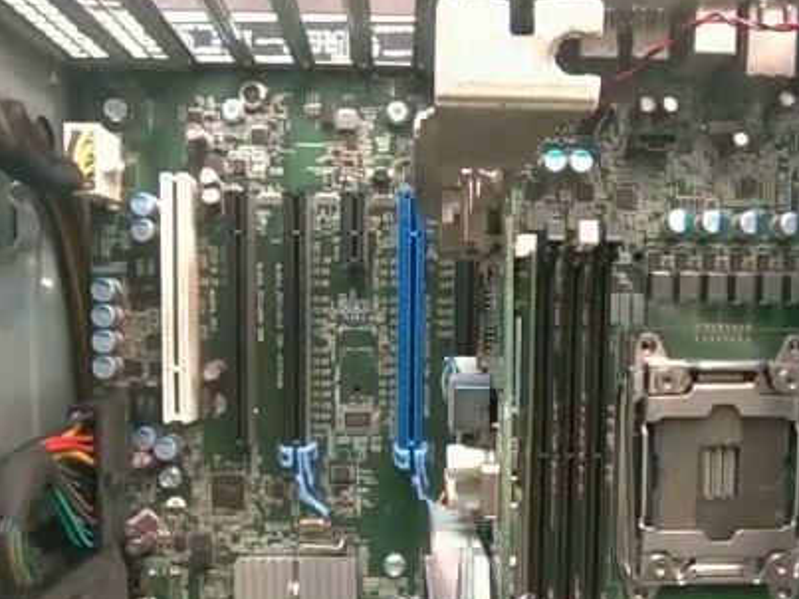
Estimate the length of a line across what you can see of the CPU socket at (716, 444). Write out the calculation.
Real size: about 8.3 cm
Edges: (716, 361), (716, 584)
Size in pixels = 584 - 361 = 223 px
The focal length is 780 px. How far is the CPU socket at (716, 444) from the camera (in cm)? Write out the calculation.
Distance from the camera = focal length * real size / size in pixels = 780 * 8.3 / 223 = 29.0 cm
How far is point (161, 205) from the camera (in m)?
0.266
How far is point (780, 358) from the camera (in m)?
0.290
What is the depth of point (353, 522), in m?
0.289
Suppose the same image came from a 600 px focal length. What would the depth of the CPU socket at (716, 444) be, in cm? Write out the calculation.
Distance from the camera = focal length * real size / size in pixels = 600 * 8.3 / 223 = 22.3 cm
